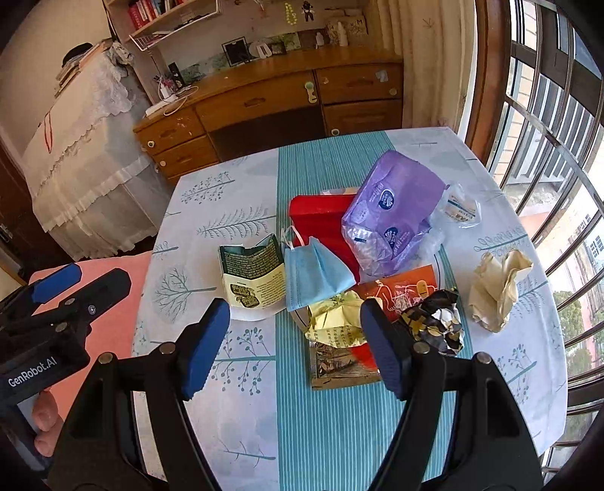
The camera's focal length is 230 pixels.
Question: What's the as-the-crow-flies distance from the red sheet at x=313, y=215 to the black-and-gold foil wad at x=434, y=325?
A: 9 cm
B: 19 cm
Answer: B

Question: What's the as-the-crow-flies distance from point x=257, y=69 to the blue face mask at x=313, y=276?
A: 428 cm
B: 204 cm
C: 97 cm
Answer: C

Question: What's the as-the-crow-flies distance from the purple plastic pack at x=393, y=212 to point x=438, y=188?
A: 4 cm
B: 7 cm
Answer: B

Question: What's the as-the-crow-flies distance from point x=170, y=312 to the torn green-and-cream carton at x=253, y=280?
A: 9 cm
B: 30 cm
C: 16 cm
D: 56 cm
Answer: C

Question: What's the as-the-crow-flies distance from point x=197, y=217 to point x=142, y=184?
A: 32 cm
B: 55 cm
C: 95 cm
Answer: C

Question: What's the as-the-crow-flies distance from point x=464, y=363 to point x=299, y=210?
A: 26 cm
B: 117 cm
C: 12 cm
D: 56 cm
Answer: A

Question: What's the depth to the blue face mask at x=313, y=276?
A: 38 cm
B: 23 cm
Answer: B

